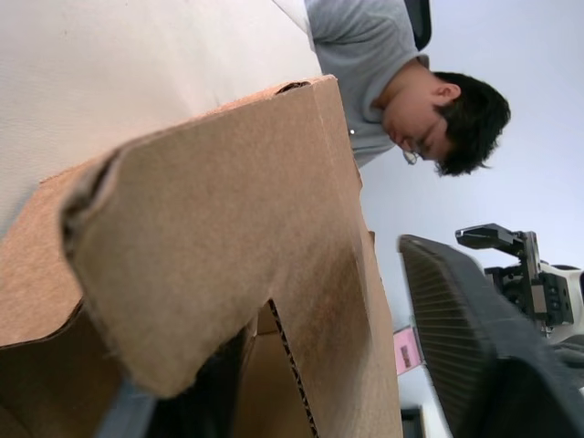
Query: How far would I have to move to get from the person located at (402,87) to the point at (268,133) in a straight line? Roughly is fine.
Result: 36 inches.
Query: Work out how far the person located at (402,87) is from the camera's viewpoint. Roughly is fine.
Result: 34 inches.
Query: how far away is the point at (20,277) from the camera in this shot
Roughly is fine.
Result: 3 inches.
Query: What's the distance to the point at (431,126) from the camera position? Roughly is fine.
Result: 34 inches.
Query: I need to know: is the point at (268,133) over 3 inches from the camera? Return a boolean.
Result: False
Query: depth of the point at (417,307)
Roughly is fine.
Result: 3 inches.
